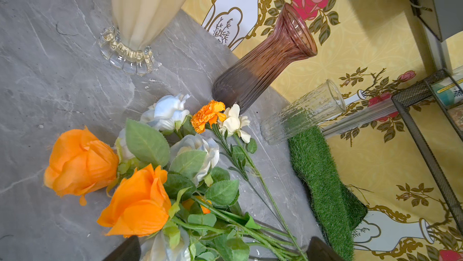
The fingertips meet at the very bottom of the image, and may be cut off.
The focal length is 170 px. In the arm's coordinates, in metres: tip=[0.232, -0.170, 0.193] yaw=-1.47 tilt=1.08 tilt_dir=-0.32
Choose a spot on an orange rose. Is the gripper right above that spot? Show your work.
Orange rose: at (81, 170)
Spot straight below the gripper: (153, 243)
Gap right in the image ≈ -0.079 m
Gap up in the image ≈ 0.059 m
Image right, in the arm's axes = (cos(yaw), sin(yaw)) = (cos(-1.47), sin(-1.47)) = (0.101, -0.995)
Image up, in the arm's axes = (-sin(yaw), cos(yaw)) = (0.995, 0.101)
Move = gap right * image right + gap up * image up = -0.079 * (0.101, -0.995) + 0.059 * (0.995, 0.101) = (0.051, 0.085) m
New position = tip + move = (0.232, -0.170) + (0.051, 0.085) = (0.283, -0.085) m
Length of the move = sqrt(0.051^2 + 0.085^2) = 0.099 m
Lined up (within 0.02 m)? 0.099 >= 0.02, so no
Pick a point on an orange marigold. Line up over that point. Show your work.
Orange marigold: at (208, 114)
Spot straight below the gripper: (153, 243)
Gap right in the image ≈ 0.075 m
Gap up in the image ≈ 0.204 m
Image right, in the arm's axes = (cos(yaw), sin(yaw)) = (cos(-1.47), sin(-1.47)) = (0.101, -0.995)
Image up, in the arm's axes = (-sin(yaw), cos(yaw)) = (0.995, 0.101)
Move = gap right * image right + gap up * image up = 0.075 * (0.101, -0.995) + 0.204 * (0.995, 0.101) = (0.211, -0.054) m
New position = tip + move = (0.232, -0.170) + (0.211, -0.054) = (0.443, -0.224) m
Length of the move = sqrt(0.211^2 + (-0.054)^2) = 0.218 m
Lined up before moving (within 0.02 m)? 0.218 >= 0.02, so no
